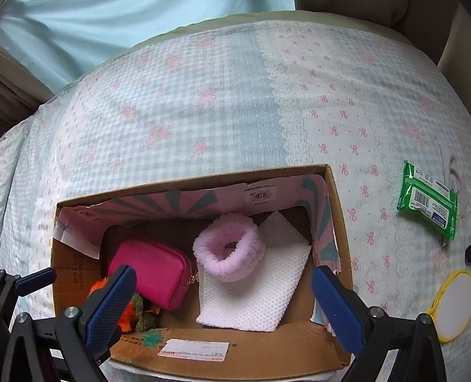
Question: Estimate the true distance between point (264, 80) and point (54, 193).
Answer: Around 19.9 inches.

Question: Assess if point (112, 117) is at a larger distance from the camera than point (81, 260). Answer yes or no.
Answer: Yes.

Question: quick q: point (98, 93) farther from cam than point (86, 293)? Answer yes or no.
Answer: Yes.

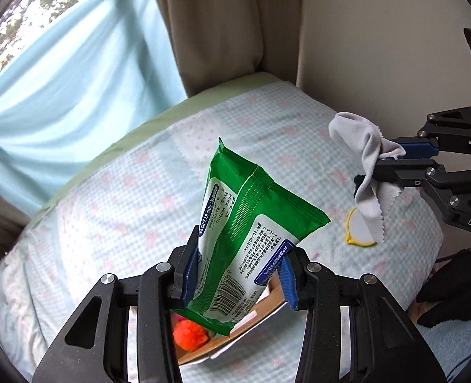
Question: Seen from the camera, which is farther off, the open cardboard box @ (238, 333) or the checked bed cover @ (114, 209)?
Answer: The checked bed cover.

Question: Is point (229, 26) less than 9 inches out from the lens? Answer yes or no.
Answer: No.

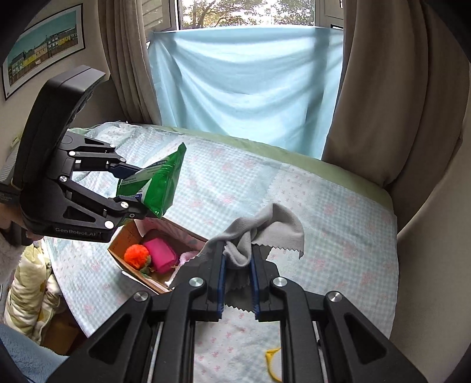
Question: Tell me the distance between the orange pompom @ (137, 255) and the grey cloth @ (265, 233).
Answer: Around 16.5 inches.

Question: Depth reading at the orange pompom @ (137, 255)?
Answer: Around 16.5 inches.

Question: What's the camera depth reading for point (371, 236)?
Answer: Around 18.4 inches.

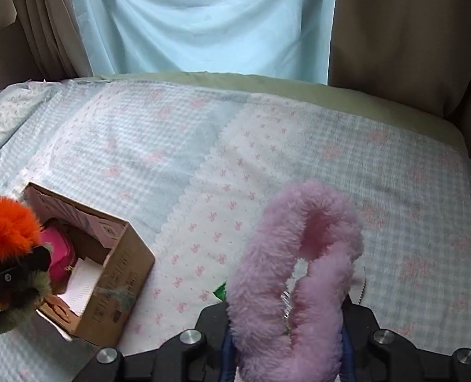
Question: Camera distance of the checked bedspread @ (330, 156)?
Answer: Around 19.8 inches.

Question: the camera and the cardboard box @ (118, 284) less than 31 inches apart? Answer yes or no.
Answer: Yes.

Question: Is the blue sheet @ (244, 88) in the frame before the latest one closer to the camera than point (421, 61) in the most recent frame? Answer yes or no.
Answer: No.

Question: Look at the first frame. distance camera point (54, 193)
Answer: Around 13.6 inches.

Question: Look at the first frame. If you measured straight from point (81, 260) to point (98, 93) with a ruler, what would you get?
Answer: Around 17.7 inches.

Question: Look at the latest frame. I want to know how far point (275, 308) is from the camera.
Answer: Around 3.5 inches.

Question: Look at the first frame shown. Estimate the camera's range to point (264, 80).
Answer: Around 12.6 inches.

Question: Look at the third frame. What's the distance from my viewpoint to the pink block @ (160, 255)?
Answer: Around 17.5 inches.

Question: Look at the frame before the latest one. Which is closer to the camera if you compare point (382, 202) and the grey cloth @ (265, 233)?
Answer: The grey cloth @ (265, 233).

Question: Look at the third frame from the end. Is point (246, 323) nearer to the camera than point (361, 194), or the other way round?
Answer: Point (361, 194).

